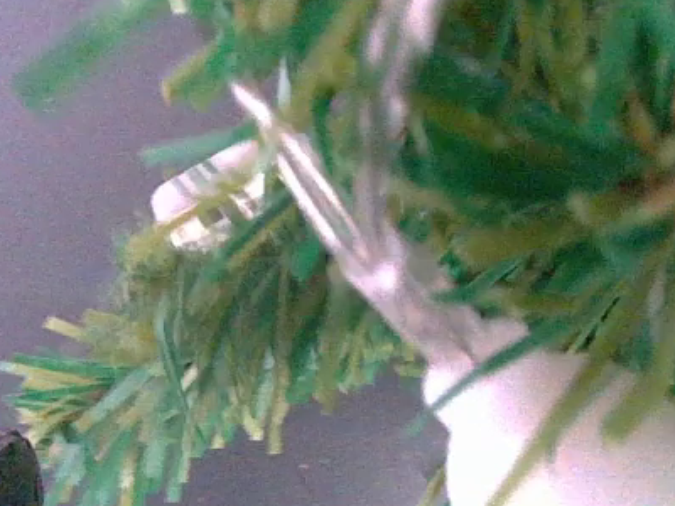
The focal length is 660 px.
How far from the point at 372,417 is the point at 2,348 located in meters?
0.155

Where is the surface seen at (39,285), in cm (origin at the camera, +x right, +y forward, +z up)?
(-12.6, 28.1, -1.4)

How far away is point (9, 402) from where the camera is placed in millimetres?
267

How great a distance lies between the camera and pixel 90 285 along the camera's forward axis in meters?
0.277

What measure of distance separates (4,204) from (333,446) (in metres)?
0.183

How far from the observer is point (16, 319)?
27.7 centimetres

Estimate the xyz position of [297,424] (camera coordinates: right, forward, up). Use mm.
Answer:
(-14, 244, -62)

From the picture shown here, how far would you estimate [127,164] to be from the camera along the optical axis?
295 mm

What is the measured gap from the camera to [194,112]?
298 mm

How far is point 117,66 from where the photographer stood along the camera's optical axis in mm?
314

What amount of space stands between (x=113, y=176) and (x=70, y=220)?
1.05 inches

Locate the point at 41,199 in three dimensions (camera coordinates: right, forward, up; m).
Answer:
(-0.132, 0.296, 0.024)

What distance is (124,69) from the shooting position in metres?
0.313

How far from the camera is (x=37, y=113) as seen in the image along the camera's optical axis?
0.313m

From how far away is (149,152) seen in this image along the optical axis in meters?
0.290
